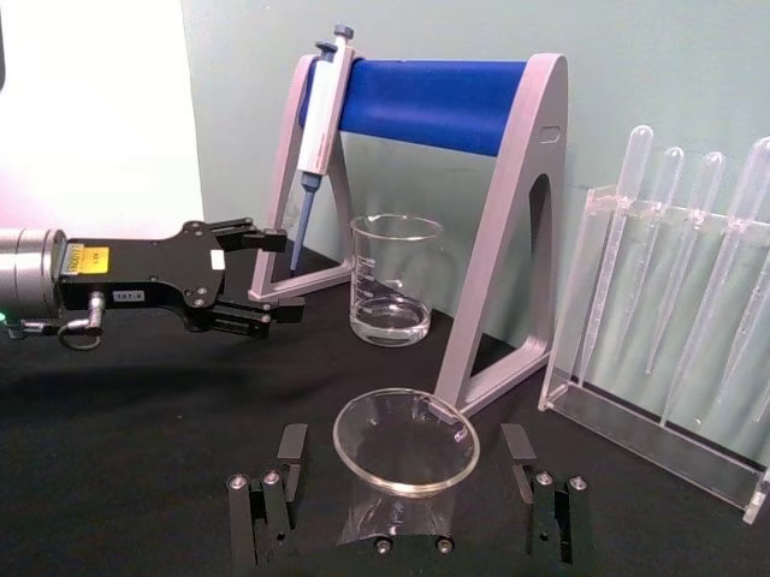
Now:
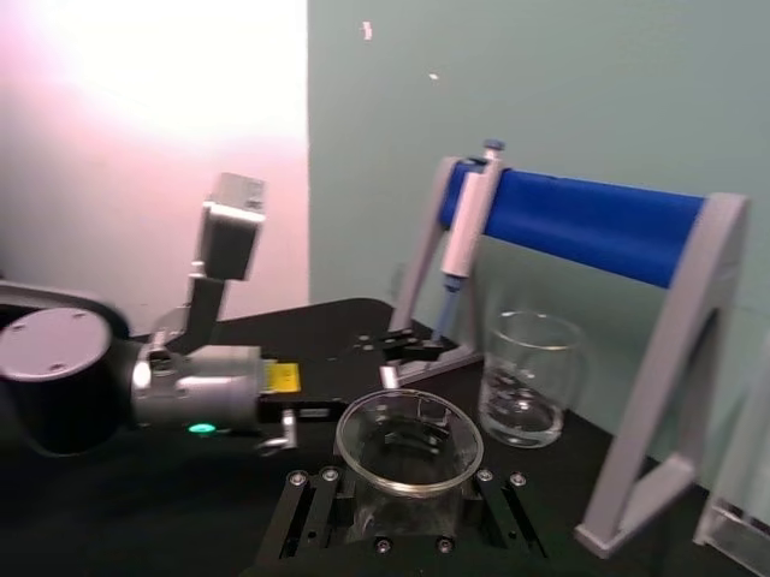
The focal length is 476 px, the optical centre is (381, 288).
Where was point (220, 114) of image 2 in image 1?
[76, 29]
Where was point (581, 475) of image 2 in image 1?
hidden
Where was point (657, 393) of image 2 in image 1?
[490, 261]
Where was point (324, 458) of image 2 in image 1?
[179, 367]
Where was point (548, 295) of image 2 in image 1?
[419, 200]
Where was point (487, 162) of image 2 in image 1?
[337, 49]
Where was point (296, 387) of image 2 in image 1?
[104, 269]
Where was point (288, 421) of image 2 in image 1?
[93, 302]
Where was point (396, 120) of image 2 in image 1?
[269, 31]
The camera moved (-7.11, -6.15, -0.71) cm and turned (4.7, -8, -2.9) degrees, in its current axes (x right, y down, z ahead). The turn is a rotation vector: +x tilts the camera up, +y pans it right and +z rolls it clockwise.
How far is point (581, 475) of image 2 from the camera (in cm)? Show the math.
Same point in image 1: hidden, so can't triangulate
Estimated depth ≈ 44.7 cm
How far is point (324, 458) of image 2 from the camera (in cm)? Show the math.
Same point in image 1: (179, 367)
Lens distortion: small
Without the rotation = (179, 367) rotated by (-4.7, 8, 2.9) degrees = (246, 395)
Parallax in x = 246 − 324 = -78 px
Pixels from centre = 246 − 381 = -135 px
Depth = (focal length × move right − pixels from centre × move ahead) / parallax = (476 × (-7.11) − (-135) × (-0.71)) / (-78) = (-3384.36 − 95.85) / (-78) = -3480.21 / (-78) = 44.6 cm
